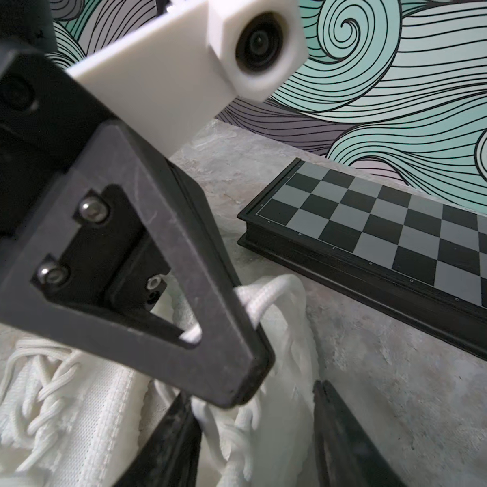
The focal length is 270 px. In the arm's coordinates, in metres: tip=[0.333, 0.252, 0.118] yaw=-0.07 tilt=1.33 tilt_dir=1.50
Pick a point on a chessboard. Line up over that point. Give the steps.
Chessboard: at (365, 235)
Where the gripper would land: (253, 478)
Error right in the picture ≈ 0.113 m
Error up in the picture ≈ 0.177 m
Picture right, in the arm's axes = (cos(yaw), sin(yaw)) = (cos(-0.07), sin(-0.07)) = (0.998, -0.070)
Picture up, in the arm's axes = (-sin(yaw), cos(yaw)) = (0.070, 0.998)
Move = error right * picture right + error up * picture up = 0.113 * (0.998, -0.070) + 0.177 * (0.070, 0.998) = (0.125, 0.169) m
Goal = tip + move = (0.333, 0.252) + (0.125, 0.169) = (0.458, 0.421) m
Distance to move = sqrt(0.125^2 + 0.169^2) = 0.210 m
Lined up before the move (within 0.02 m)? 0.210 >= 0.02, so no
